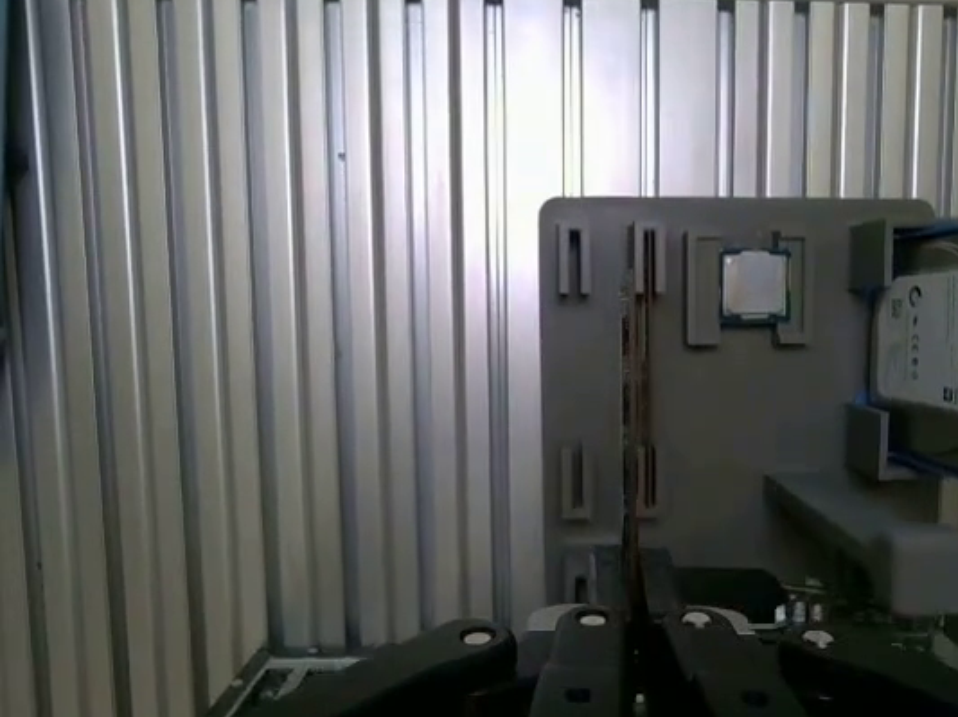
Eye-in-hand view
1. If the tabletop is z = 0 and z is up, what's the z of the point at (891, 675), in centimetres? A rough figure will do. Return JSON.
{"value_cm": 27}
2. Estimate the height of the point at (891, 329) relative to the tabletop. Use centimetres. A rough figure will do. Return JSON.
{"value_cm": 4}
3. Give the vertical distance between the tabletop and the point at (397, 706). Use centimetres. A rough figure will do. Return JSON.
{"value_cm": 27}
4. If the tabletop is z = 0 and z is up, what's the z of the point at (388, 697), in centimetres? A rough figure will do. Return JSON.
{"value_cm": 27}
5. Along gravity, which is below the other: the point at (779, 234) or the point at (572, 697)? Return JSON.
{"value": "point at (779, 234)"}
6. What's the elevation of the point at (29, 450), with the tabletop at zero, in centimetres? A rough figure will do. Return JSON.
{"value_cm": 0}
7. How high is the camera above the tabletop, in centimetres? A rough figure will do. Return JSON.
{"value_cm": 37}
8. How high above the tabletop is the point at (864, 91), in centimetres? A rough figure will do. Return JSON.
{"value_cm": 0}
